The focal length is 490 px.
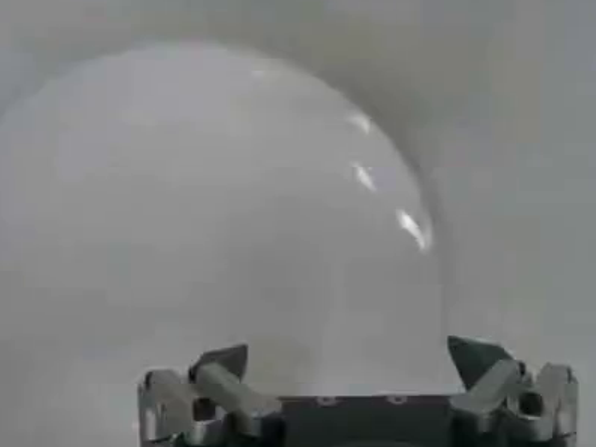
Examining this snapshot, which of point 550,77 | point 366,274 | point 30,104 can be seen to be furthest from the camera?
point 550,77

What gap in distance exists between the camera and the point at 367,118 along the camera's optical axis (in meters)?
0.329

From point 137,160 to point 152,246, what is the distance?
0.056m

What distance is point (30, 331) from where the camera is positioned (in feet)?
0.995

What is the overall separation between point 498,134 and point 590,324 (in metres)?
0.166

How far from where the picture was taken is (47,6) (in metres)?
0.332

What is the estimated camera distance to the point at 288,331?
332 millimetres

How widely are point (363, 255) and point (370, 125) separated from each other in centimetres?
8.9

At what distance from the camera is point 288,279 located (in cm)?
33.4

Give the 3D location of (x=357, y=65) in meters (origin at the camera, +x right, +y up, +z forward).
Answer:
(0.044, 0.116, 0.362)

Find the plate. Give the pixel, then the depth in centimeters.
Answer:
(188, 220), 32.8 centimeters

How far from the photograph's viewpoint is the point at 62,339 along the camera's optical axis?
12.11 inches

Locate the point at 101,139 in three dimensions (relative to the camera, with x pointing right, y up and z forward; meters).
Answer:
(-0.123, 0.053, 0.315)

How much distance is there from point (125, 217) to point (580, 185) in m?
0.343

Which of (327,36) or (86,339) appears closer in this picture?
(86,339)

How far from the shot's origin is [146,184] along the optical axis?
324 mm

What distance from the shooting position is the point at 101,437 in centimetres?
30.5

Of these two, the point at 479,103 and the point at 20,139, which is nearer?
the point at 20,139
